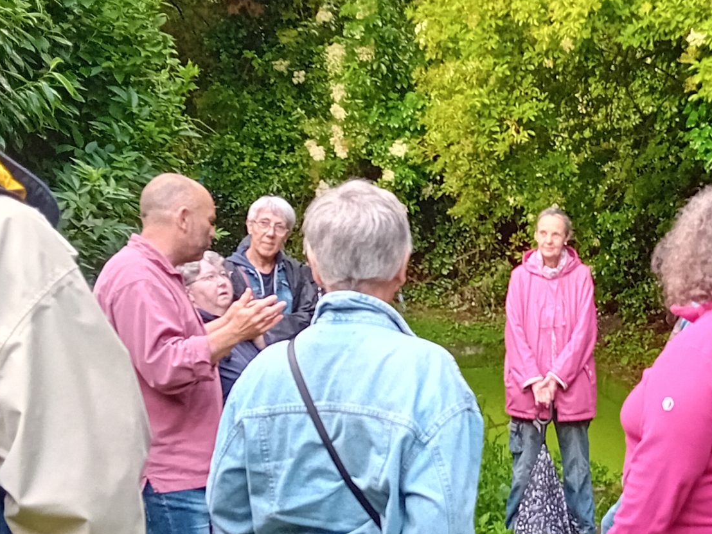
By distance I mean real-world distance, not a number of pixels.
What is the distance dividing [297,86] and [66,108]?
10.5m

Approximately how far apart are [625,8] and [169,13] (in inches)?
141

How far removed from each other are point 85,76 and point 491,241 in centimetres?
955

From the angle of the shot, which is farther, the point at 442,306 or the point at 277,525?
the point at 442,306

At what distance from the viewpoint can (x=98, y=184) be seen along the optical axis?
546cm

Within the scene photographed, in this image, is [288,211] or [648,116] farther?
[648,116]

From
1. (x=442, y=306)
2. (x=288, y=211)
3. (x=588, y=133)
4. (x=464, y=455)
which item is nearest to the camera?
(x=464, y=455)

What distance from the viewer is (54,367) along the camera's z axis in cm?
187

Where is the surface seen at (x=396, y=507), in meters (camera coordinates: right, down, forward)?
(0.09, 0.50, 2.24)

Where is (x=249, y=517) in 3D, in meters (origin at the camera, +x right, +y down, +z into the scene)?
(-0.24, 0.57, 2.49)

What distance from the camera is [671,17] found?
321 inches

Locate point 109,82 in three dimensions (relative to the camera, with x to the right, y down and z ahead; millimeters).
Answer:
(-1237, -939, 5883)

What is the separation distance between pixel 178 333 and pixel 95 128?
2228 mm

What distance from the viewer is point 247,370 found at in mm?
2357

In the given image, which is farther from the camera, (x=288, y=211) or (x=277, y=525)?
(x=288, y=211)

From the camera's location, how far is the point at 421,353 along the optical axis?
90.8 inches

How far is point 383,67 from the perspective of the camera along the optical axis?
1449 cm

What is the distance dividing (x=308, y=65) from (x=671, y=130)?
22.7 ft

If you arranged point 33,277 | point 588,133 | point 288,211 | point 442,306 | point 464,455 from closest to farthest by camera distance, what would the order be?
point 33,277 → point 464,455 → point 288,211 → point 588,133 → point 442,306

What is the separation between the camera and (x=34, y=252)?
191cm

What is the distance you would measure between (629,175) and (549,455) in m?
4.79

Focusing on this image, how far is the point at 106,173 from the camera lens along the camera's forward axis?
5597 mm

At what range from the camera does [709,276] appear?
274cm
